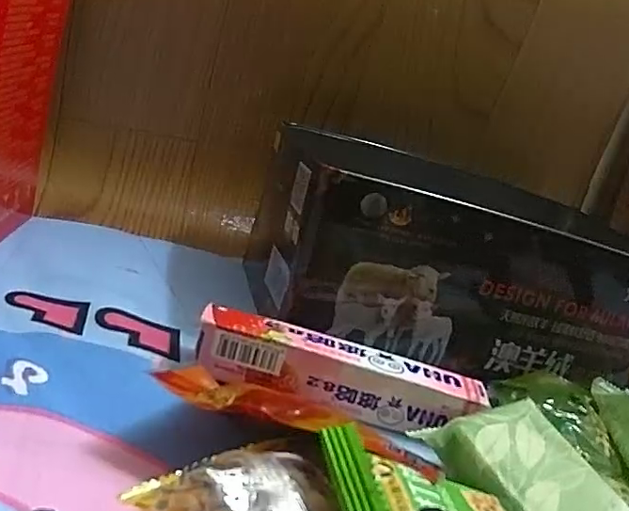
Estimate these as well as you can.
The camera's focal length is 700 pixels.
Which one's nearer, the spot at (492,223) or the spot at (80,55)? the spot at (492,223)
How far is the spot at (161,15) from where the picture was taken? roughly 0.378 m
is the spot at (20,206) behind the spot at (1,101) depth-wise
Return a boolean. true
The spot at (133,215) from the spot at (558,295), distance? roughly 0.242 m
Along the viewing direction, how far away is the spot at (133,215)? roughly 0.405 m
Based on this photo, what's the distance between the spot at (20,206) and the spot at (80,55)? roughly 0.098 m
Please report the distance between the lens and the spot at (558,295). roughly 0.319 m
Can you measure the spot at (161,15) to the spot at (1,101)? roughly 0.127 m
